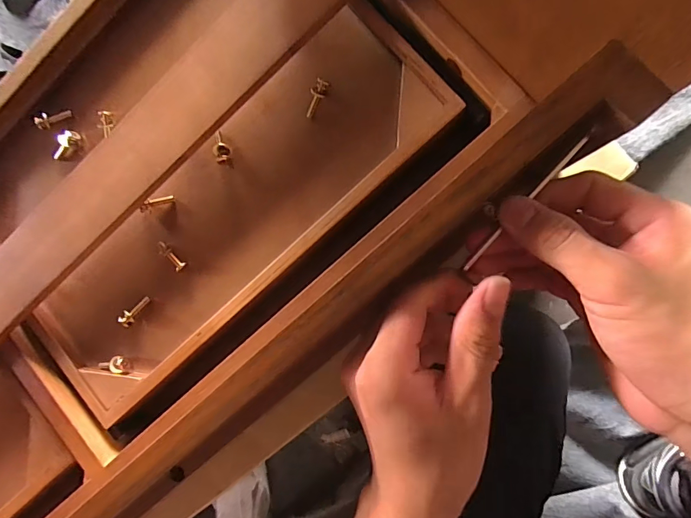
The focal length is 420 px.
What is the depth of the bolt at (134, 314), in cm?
38.9
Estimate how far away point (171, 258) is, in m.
0.38
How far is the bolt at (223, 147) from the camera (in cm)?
37.2
